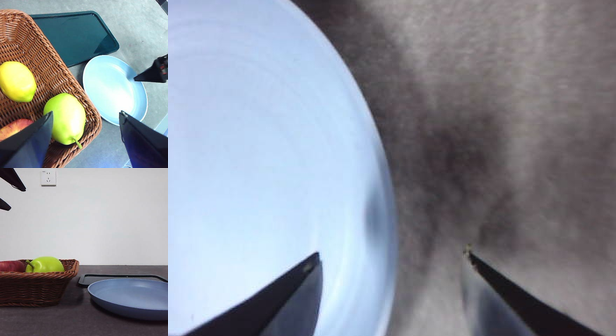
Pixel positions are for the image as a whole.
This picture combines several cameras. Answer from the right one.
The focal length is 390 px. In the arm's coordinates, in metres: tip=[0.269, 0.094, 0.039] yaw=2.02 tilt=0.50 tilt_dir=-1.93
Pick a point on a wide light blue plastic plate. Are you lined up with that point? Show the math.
Wide light blue plastic plate: at (217, 151)
Spot straight below the gripper: (421, 263)
Error right in the image ≈ -0.088 m
Error up in the image ≈ 0.043 m
Image right, in the arm's axes = (cos(yaw), sin(yaw)) = (cos(2.02), sin(2.02)) = (-0.434, 0.901)
Image up, in the arm's axes = (-sin(yaw), cos(yaw)) = (-0.901, -0.434)
Move = error right · image right + error up · image up = -0.088 · (-0.434, 0.901) + 0.043 · (-0.901, -0.434) = (-0.001, -0.098) m
Goal = tip + move = (0.269, 0.094) + (-0.001, -0.098) = (0.268, -0.004) m
Distance to move = √((-0.001)² + (-0.098)²) = 0.098 m
Lined up (within 0.02 m)? 0.098 ≥ 0.02, so no
